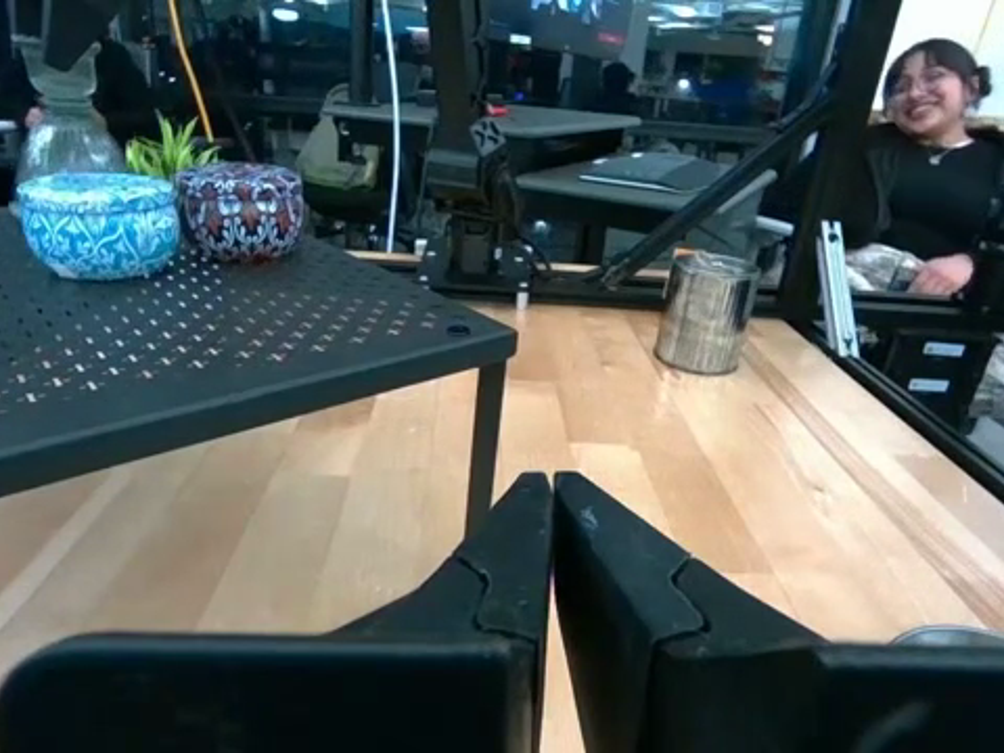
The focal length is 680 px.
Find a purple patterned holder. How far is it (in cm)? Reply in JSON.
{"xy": [241, 199], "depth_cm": 32.0}
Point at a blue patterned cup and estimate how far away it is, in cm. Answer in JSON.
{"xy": [97, 216], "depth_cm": 27.9}
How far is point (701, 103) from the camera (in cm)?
299.2
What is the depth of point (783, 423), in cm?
52.1
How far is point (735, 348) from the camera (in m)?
0.603
